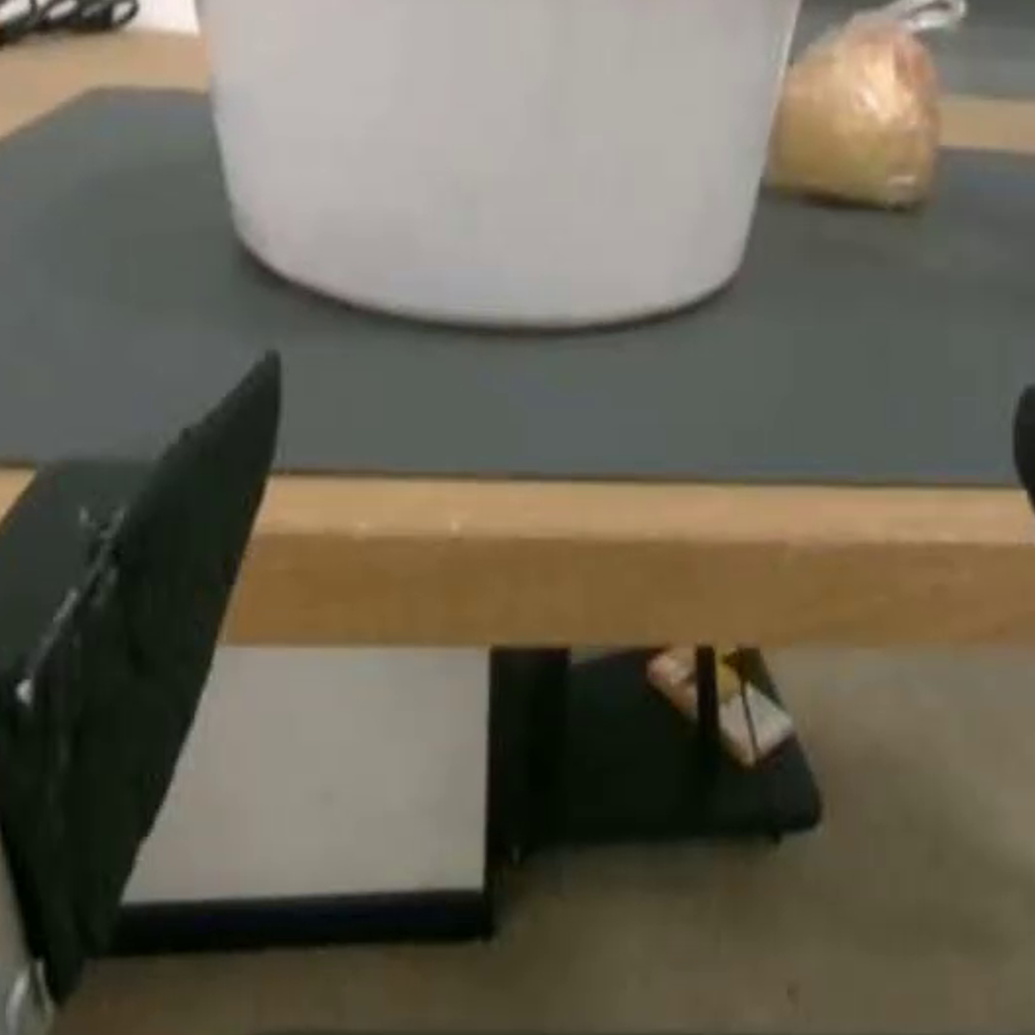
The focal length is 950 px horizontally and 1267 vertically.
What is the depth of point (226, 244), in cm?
34.6
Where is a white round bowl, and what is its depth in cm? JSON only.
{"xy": [495, 110], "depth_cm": 26.2}
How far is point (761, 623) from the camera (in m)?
0.237
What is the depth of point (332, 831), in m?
1.057
